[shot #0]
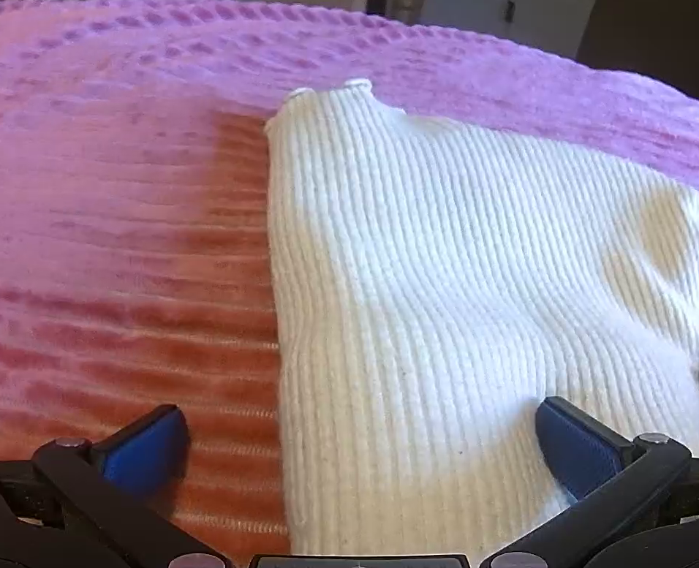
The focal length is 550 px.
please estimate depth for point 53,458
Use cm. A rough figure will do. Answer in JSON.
{"answer_cm": 9}

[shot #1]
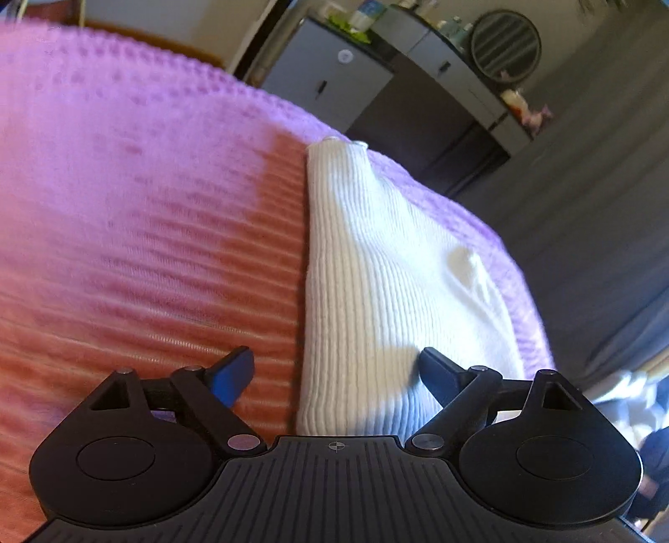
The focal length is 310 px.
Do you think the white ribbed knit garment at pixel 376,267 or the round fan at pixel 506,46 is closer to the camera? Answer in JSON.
{"answer": "white ribbed knit garment"}

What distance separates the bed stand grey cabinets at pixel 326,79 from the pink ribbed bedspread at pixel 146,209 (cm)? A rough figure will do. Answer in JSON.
{"answer_cm": 107}

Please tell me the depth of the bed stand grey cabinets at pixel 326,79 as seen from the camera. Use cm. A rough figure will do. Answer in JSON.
{"answer_cm": 96}

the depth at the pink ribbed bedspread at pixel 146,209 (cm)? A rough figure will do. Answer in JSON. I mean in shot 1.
{"answer_cm": 14}

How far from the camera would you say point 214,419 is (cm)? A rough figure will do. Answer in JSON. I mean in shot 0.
{"answer_cm": 15}

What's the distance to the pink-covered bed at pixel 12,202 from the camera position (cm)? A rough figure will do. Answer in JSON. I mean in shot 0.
{"answer_cm": 20}

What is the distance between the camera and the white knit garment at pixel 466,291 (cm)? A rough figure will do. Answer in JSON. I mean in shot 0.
{"answer_cm": 15}

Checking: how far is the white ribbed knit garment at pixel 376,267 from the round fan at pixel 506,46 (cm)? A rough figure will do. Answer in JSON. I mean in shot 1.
{"answer_cm": 171}

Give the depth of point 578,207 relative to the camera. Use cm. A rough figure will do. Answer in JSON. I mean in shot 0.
{"answer_cm": 19}

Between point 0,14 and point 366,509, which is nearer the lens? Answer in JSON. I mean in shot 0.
{"answer": "point 366,509"}

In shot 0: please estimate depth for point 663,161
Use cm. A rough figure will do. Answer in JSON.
{"answer_cm": 29}

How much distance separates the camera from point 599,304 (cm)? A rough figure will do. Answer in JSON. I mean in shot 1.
{"answer_cm": 80}

